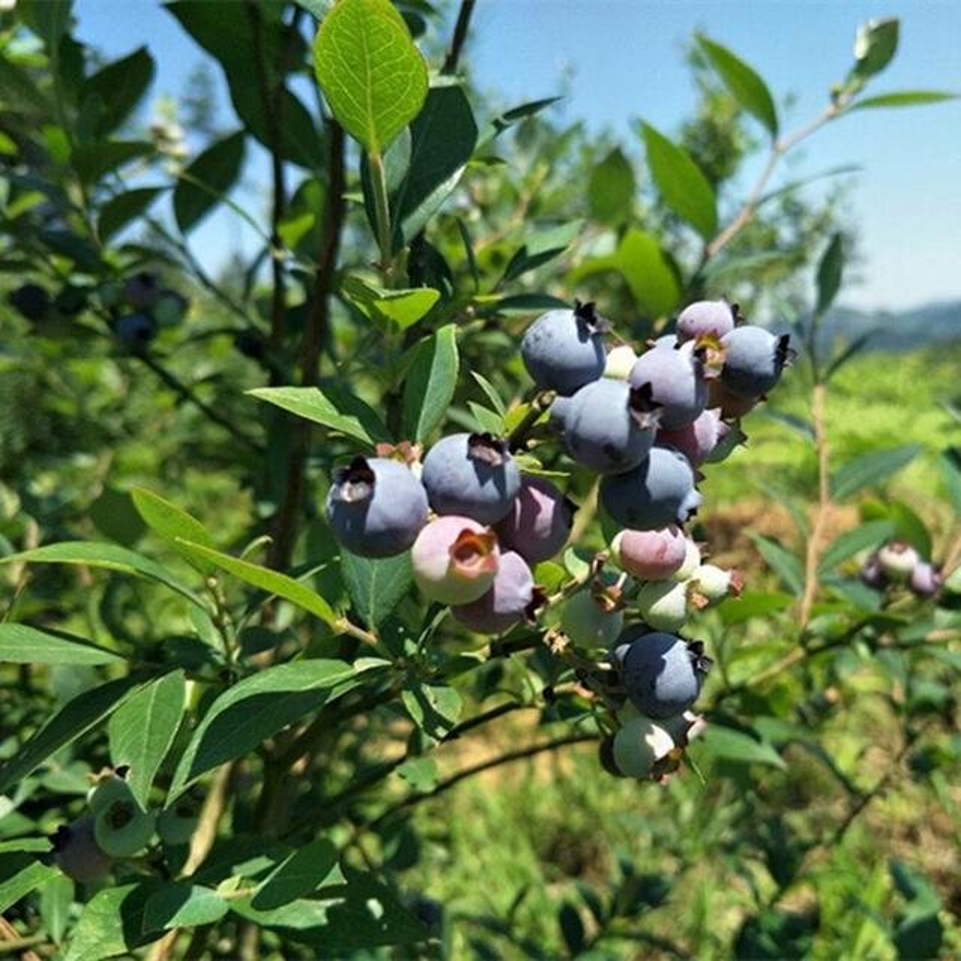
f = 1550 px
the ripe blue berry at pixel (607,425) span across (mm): 16
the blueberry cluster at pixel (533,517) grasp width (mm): 61
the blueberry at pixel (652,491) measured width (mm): 15
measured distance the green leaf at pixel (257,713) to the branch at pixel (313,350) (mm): 131
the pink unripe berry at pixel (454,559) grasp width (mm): 13
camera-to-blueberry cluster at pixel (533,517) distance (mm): 246
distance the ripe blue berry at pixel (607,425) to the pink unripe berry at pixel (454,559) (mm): 31
